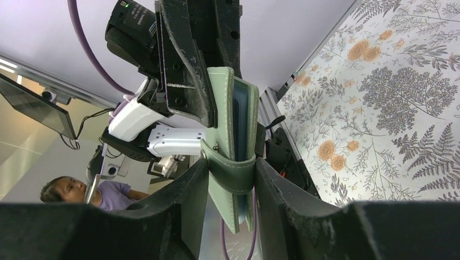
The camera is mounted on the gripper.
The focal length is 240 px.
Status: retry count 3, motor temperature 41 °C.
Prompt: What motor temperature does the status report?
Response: The motor temperature is reported as 41 °C.

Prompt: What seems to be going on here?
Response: Gripping a wallet-like item

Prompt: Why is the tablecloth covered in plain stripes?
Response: It isn't striped; it has a print of ferns, leafy plants and orange flowers.

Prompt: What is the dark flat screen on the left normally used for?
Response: It is normally used to display images or information from a computer.

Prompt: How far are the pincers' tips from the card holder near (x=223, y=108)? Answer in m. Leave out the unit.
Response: 0.035

